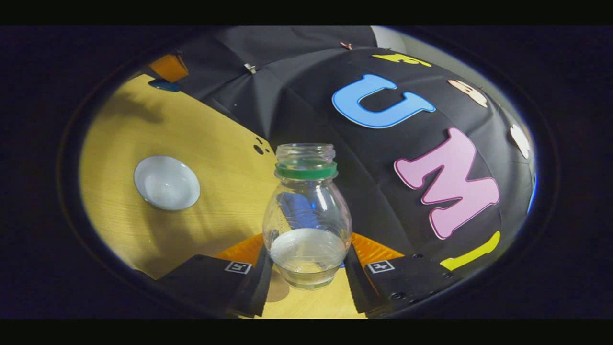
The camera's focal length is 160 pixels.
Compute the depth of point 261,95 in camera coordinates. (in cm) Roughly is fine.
~52 cm

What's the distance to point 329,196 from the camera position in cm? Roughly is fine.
~9 cm

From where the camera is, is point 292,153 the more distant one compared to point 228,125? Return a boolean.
False

